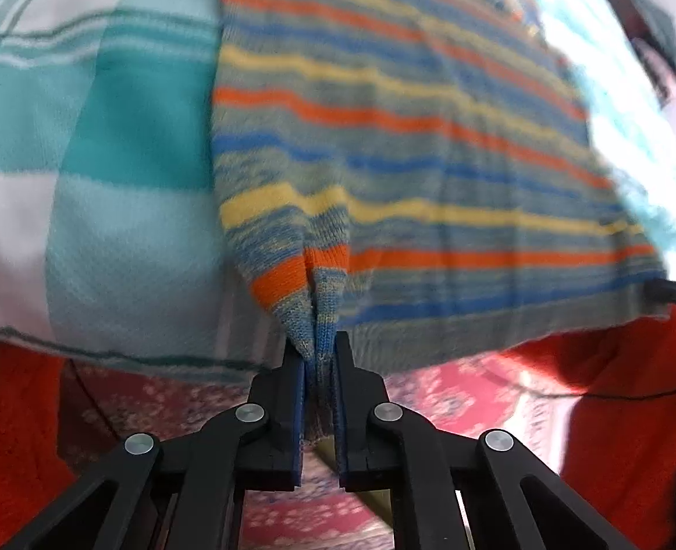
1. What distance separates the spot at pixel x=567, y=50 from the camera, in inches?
Approx. 13.4 in
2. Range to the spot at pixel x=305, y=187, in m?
Approx. 0.145 m
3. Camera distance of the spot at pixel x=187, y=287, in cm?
Approx. 12.4 cm
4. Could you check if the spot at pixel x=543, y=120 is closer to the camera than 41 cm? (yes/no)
Yes
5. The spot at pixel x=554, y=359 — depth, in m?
Approx. 0.441 m
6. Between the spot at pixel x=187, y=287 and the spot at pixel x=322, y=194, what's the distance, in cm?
Approx. 6.7 cm
